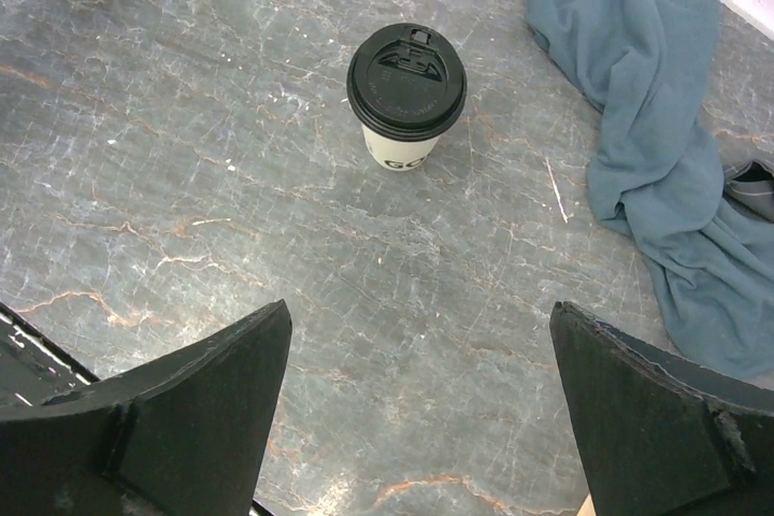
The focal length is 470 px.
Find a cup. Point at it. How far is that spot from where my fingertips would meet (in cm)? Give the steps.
Where the fingertips would meet: at (419, 312), depth ≈ 15.0 cm
Cup: at (405, 70), depth ≈ 34.0 cm
Forward = object depth − fingertip depth = 34.0 − 15.0 = 19.0 cm
Right of the fingertips ≈ -1.2 cm
Down from the fingertips ≈ -15.5 cm
Distance = √(forward² + right² + down²) = √(19.0² + (-1.2)² + (-15.5)²) = 24.5 cm
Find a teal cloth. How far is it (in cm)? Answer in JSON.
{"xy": [739, 280], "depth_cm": 41.3}
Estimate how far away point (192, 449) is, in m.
0.087
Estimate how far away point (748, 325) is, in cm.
41.6
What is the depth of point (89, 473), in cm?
6.0
